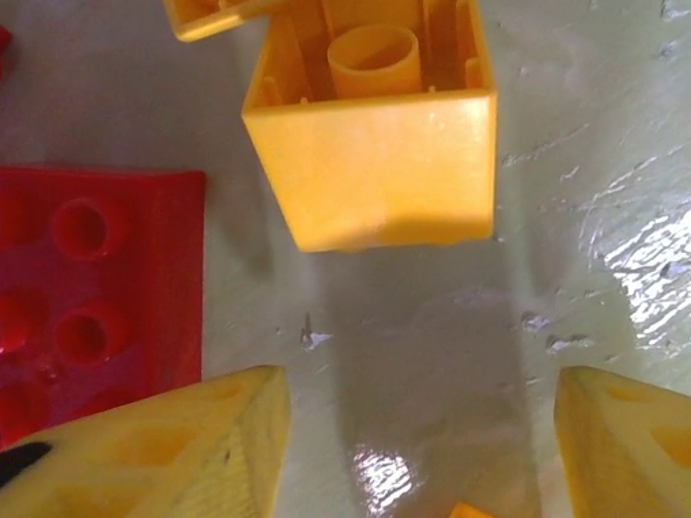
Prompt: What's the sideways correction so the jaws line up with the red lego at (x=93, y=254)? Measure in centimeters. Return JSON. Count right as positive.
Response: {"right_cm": -4.7}

